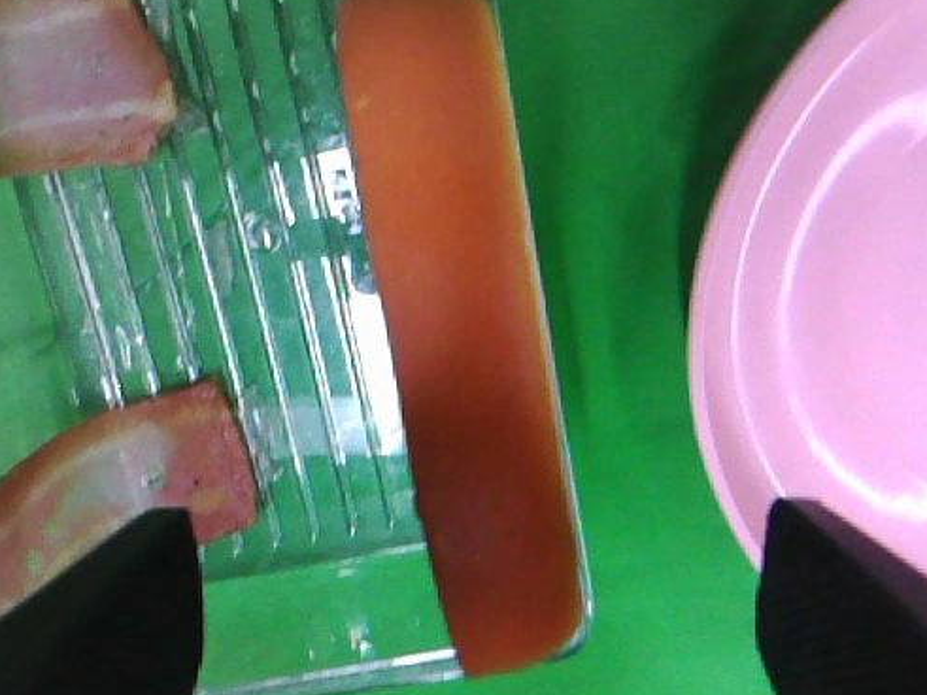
> Does the bent reddish-brown bacon strip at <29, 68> appear somewhere other than left of the photo's centre?
[1] yes [2] no
[2] no
> If the bent reddish-brown bacon strip were shoved to the left across the picture, would it head toward the edge or the middle?
[1] the edge [2] the middle
[1] the edge
> Would the centre of the photo get closer to the plate at <888, 299> if the plate at <888, 299> were nudged slightly rightward?
[1] yes [2] no
[2] no
